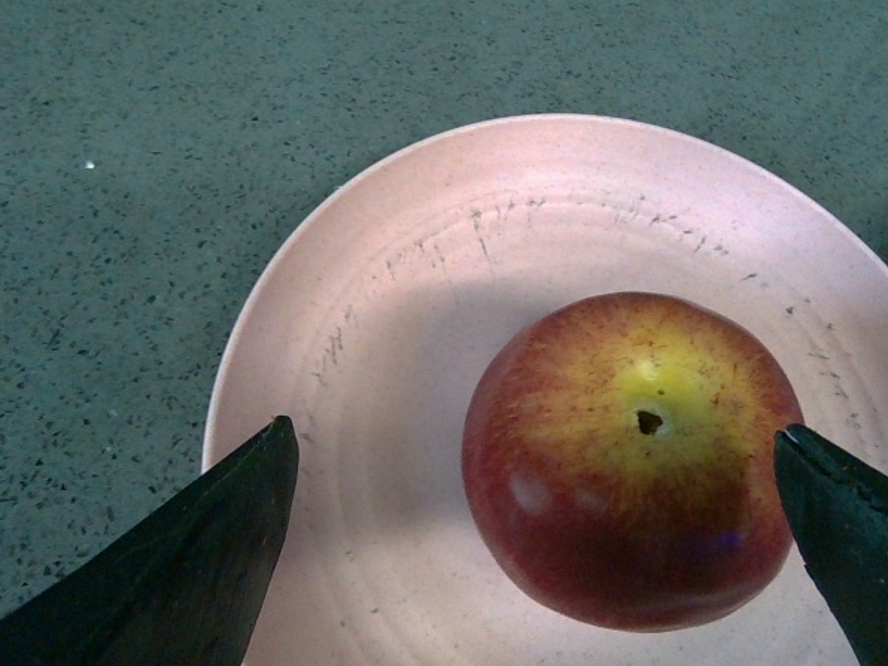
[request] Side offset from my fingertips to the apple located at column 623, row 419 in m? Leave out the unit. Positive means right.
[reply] 0.020
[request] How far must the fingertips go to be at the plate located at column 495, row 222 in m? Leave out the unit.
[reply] 0.126
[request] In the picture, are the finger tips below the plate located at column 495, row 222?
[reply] yes
